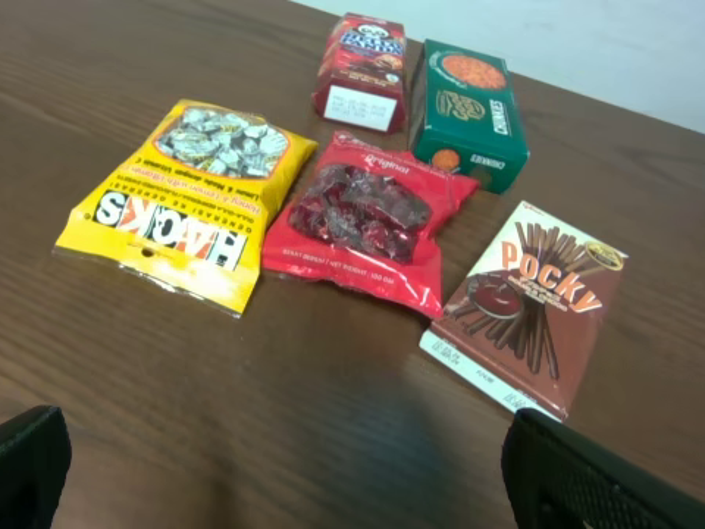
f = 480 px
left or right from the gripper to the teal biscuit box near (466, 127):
right
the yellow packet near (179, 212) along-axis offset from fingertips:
7.4 inches
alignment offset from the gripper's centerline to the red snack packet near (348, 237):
1.5 inches to the right, 1.3 inches down
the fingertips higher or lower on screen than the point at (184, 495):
higher
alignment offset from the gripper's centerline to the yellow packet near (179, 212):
2.3 inches to the left, 0.8 inches down
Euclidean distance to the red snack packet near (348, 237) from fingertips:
7.5 inches
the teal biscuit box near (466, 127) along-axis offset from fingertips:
11.4 inches
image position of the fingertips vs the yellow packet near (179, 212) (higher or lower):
lower
